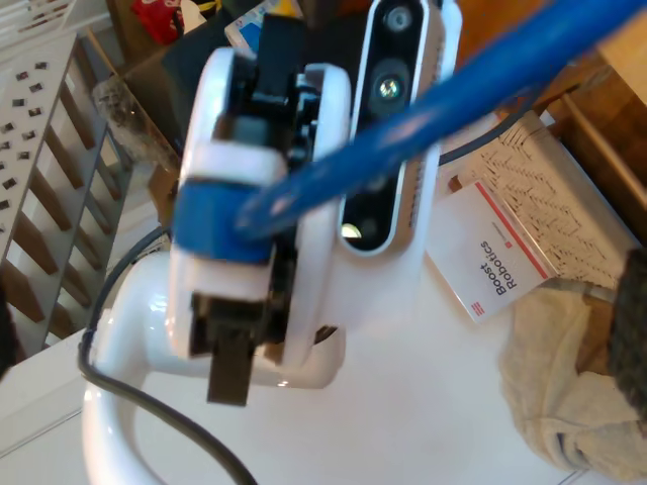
<question>I need the actual distance from the printed booklet at (499,267) to the crumpled cloth at (577,373), not the on-screen one.</question>
<answer>0.29 meters</answer>
<question>What's the distance between the spot at (359,463) and the spot at (375,457)?</question>
<answer>0.04 meters</answer>
<question>Give the 3D distance separating the spot at (258,22) and the spot at (31,90).</question>
<answer>2.34 meters</answer>
<question>Quick one: depth of the printed booklet at (499,267)?</question>
<answer>1.47 meters</answer>
<question>Which is farther away in this picture, the spot at (518,211) or the spot at (258,22)?</question>
<answer>the spot at (258,22)</answer>
